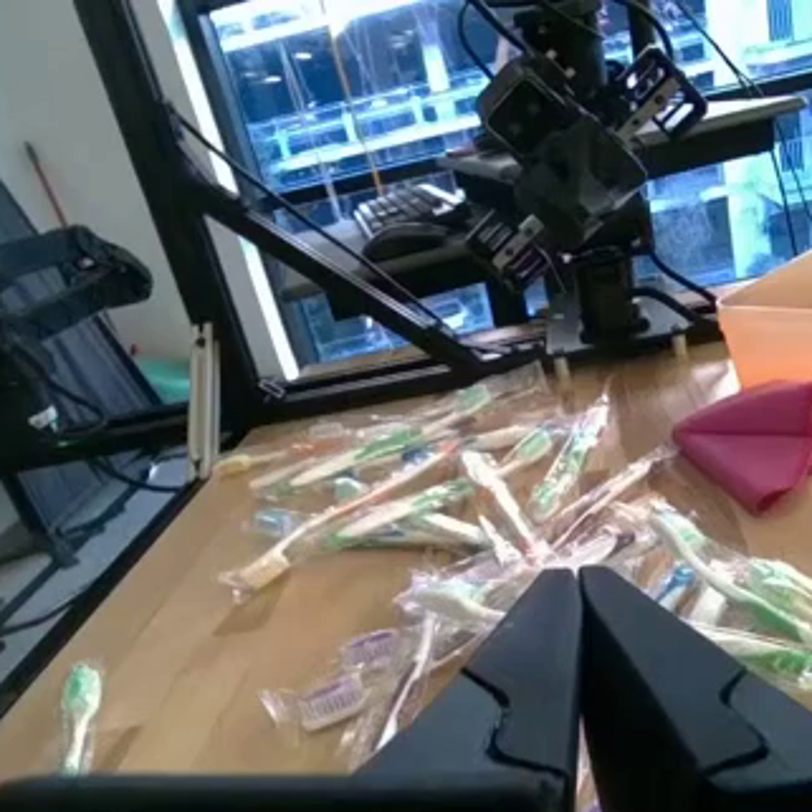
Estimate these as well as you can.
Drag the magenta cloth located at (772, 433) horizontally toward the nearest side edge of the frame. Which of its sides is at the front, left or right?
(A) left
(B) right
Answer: (B) right
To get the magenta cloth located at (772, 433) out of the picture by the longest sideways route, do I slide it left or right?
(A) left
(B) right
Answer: (A) left
